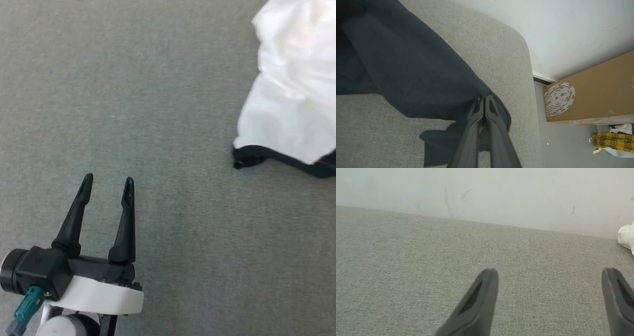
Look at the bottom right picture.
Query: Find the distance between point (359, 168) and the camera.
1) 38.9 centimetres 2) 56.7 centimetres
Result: 2
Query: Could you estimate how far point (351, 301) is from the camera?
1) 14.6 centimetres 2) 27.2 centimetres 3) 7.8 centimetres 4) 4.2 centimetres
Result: 2
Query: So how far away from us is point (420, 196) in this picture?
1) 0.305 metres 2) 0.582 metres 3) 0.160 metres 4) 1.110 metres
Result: 2
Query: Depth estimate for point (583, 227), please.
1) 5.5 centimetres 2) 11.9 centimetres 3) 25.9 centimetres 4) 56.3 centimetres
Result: 4
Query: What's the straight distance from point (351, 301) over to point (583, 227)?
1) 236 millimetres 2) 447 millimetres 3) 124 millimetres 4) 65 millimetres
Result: 2
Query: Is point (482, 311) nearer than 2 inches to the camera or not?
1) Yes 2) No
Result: 2
